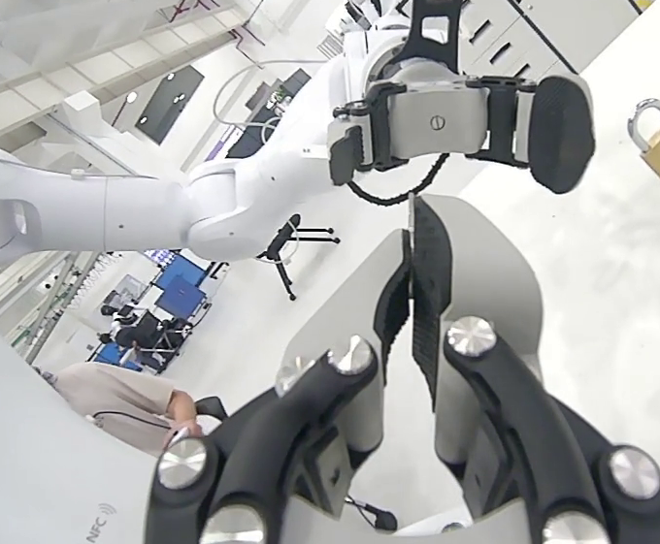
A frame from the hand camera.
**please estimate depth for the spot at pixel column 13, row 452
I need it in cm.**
about 36.5 centimetres

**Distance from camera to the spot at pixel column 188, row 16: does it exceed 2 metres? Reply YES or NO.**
YES

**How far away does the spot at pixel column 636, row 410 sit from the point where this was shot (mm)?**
about 261 millimetres

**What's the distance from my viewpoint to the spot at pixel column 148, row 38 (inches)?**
about 209.8 inches

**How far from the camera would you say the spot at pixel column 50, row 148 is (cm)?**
about 462.9 centimetres

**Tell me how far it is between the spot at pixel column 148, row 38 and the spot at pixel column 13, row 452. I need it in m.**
about 6.002 metres

